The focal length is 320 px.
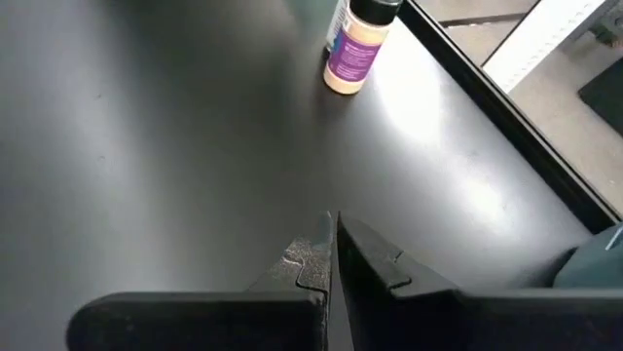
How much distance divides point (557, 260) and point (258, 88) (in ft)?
1.172

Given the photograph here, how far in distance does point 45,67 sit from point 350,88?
11.70 inches

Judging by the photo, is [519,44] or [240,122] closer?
[240,122]

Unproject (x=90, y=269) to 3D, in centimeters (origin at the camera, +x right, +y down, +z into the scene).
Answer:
(-15.4, 6.8, 22.0)

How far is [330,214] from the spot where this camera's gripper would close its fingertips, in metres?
0.179

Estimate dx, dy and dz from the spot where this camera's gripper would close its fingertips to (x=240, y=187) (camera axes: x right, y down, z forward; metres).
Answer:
(-0.071, -0.005, 0.168)

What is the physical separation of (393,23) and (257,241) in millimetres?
382

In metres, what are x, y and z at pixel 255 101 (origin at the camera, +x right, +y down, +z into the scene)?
(-0.056, -0.073, 0.329)

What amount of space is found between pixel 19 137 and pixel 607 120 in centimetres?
281.2

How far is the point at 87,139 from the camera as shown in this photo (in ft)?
0.867

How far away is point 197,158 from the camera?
281 millimetres

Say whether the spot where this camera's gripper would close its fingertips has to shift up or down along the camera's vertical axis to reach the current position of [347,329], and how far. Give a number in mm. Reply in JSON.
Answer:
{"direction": "down", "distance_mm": 93}

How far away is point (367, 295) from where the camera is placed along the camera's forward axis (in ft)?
0.245

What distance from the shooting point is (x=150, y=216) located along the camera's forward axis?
24.7 cm

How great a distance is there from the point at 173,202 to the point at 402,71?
1.049 feet

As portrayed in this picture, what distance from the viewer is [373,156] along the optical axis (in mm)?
331

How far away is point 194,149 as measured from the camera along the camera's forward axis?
28.5cm

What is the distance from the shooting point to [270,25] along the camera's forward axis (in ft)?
1.297

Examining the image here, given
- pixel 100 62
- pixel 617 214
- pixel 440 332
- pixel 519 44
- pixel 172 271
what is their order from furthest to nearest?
1. pixel 519 44
2. pixel 617 214
3. pixel 100 62
4. pixel 172 271
5. pixel 440 332

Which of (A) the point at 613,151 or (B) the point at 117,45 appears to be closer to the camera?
(B) the point at 117,45

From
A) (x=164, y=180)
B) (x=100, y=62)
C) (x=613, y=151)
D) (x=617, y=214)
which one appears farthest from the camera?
(x=613, y=151)

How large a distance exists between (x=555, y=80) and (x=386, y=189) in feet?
8.274

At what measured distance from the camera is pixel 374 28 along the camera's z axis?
0.958 ft

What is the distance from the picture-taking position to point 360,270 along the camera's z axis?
0.079m

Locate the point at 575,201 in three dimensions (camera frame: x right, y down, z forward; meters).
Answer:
(0.305, 0.033, 0.360)

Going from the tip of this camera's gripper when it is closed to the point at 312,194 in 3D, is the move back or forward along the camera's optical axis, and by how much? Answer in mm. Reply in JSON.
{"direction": "forward", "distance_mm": 182}
